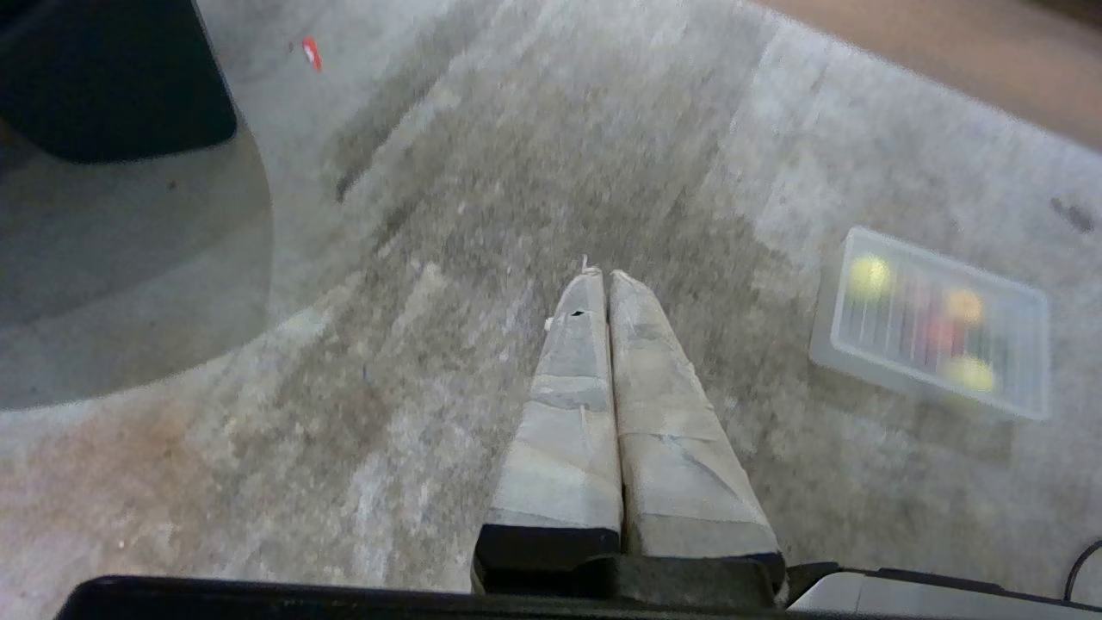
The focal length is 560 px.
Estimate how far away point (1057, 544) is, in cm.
67.8
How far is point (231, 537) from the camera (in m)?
0.61
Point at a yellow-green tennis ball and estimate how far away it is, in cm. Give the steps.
Pixel: (870, 269)
Endpoints: (869, 255), (869, 300)
Size in the image = 300 - 255 = 45 px
True size ≈ 6.1 cm
Depth = focal length · true size / size in the image = 560 · 6.1 / 45 = 75.9 cm
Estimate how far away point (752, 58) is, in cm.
93.7
